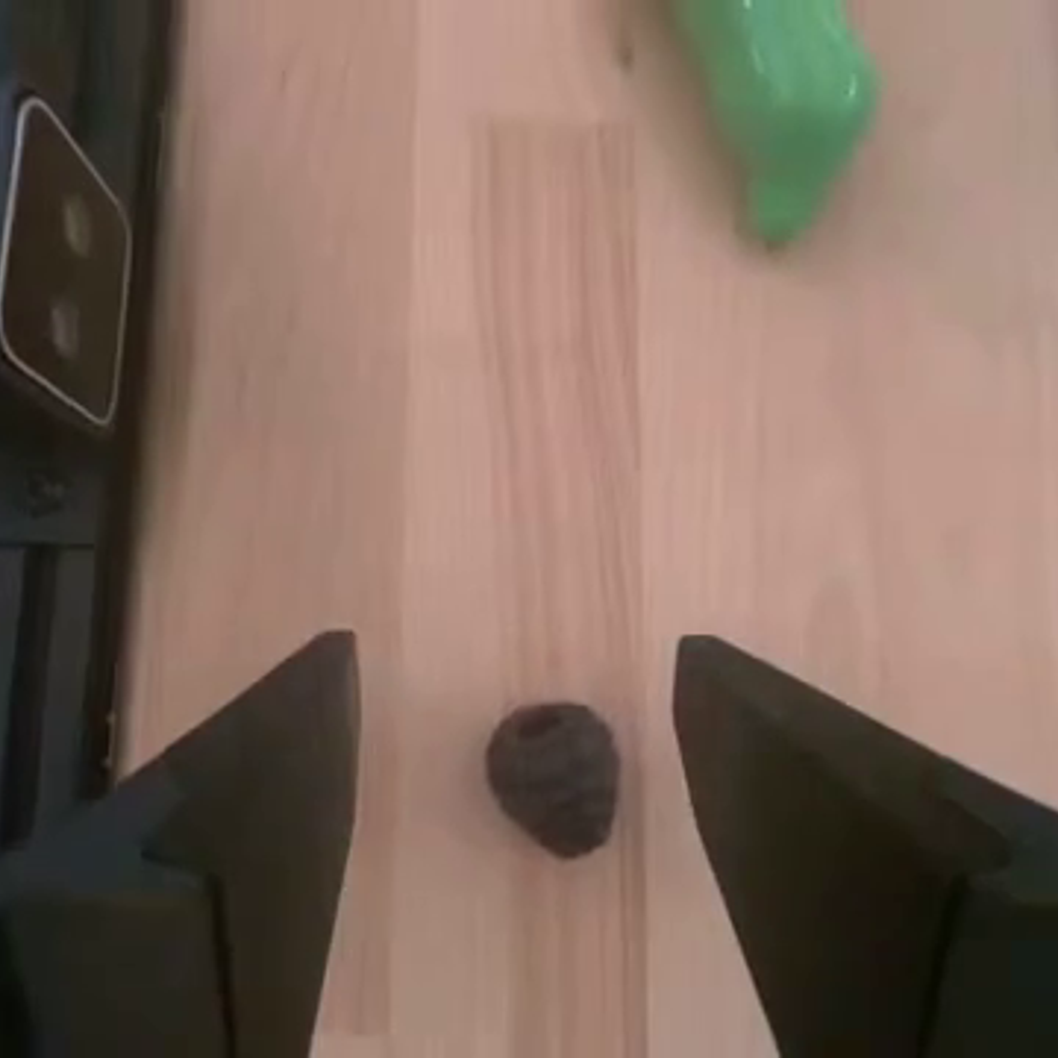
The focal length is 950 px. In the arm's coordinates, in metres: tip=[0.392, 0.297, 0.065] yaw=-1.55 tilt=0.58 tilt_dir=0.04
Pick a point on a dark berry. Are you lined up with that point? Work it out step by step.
Dark berry: at (556, 777)
Going straight down, the gripper lands at: (504, 702)
Error right in the picture ~ 0.008 m
Error up in the picture ~ -0.013 m
Picture right, in the arm's axes = (cos(yaw), sin(yaw)) = (cos(-1.55), sin(-1.55)) = (0.021, -1.000)
Picture up, in the arm's axes = (-sin(yaw), cos(yaw)) = (1.000, 0.021)
Move = error right * picture right + error up * picture up = 0.008 * (0.021, -1.000) + (-0.013) * (1.000, 0.021) = (-0.013, -0.008) m
New position = tip + move = (0.392, 0.297) + (-0.013, -0.008) = (0.379, 0.289) m
Distance to move = sqrt((-0.013)**2 + (-0.008)**2) = 0.015 m
Lined up (within 0.02 m)? 0.015 < 0.02, so yes
